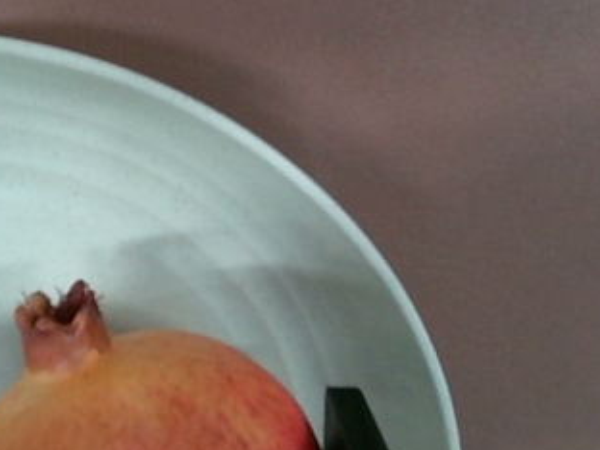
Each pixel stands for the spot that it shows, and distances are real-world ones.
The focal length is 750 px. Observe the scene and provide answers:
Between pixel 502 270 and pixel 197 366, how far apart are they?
0.095m

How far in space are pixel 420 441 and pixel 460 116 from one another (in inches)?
2.94

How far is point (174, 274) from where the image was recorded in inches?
6.73

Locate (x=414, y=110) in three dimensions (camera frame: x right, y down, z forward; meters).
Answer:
(0.026, -0.027, 0.177)

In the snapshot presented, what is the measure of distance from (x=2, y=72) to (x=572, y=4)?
0.421 ft

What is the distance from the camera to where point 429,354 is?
16.6 cm

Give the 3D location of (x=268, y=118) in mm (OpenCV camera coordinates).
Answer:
(-7, -25, 171)

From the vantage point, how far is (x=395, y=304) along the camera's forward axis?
16.3 centimetres

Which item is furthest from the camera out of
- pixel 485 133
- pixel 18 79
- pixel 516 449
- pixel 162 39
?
pixel 516 449

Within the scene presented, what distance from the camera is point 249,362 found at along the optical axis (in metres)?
0.141

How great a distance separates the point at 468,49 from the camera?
0.175 m

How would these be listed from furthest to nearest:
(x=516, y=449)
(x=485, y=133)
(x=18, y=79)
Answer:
(x=516, y=449)
(x=485, y=133)
(x=18, y=79)

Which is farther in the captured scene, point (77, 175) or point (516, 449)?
point (516, 449)

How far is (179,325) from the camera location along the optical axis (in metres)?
0.177

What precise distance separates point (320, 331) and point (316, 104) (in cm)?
5.2

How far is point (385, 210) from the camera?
7.24 inches

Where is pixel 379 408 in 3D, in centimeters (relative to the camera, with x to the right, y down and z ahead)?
(1.7, 4.1, 18.0)

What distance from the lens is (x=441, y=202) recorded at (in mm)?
186

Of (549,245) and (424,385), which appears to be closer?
(424,385)

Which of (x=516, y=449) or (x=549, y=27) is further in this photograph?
(x=516, y=449)

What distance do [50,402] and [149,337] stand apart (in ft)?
0.074

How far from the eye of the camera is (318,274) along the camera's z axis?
16.7 cm

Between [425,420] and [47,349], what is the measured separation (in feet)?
0.292
